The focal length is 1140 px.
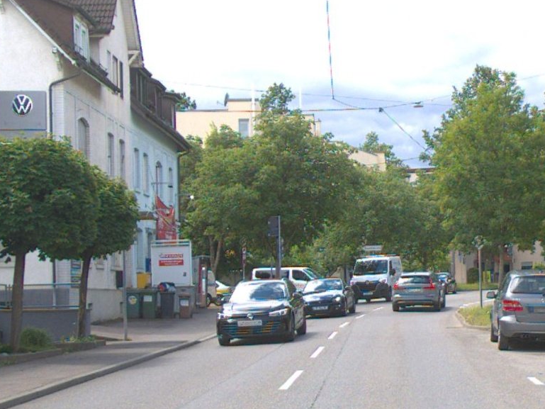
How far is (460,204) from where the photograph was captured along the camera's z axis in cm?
3391

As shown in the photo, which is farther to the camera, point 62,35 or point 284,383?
point 62,35

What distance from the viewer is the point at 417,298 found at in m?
42.9

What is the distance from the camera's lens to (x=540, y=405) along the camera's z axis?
495 inches

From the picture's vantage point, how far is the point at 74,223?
23.1 meters

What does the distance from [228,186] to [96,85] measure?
17.2 metres

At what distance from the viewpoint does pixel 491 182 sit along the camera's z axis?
110 ft

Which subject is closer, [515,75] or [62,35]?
[515,75]

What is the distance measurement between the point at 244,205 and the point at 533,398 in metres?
43.1

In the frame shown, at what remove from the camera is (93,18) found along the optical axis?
4151cm

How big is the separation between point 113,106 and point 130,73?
316 cm

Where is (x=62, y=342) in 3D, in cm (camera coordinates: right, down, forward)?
(-480, 305, 2692)

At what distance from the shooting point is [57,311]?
31.0 m

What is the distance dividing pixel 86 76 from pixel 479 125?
13.5 metres

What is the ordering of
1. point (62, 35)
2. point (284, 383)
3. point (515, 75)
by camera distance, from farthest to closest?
point (62, 35), point (515, 75), point (284, 383)

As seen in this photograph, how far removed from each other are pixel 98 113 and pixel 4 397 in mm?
26162

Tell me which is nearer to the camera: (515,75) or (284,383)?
(284,383)

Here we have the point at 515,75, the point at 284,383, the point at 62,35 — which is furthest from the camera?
the point at 62,35

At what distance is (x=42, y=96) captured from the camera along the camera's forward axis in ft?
97.1

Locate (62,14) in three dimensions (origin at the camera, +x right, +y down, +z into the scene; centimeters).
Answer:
(-669, -580, 3841)

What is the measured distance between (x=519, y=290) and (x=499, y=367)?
517 cm

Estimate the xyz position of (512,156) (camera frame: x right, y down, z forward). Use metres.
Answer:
(7.47, -1.46, 35.34)

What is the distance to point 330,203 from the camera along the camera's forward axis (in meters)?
57.0
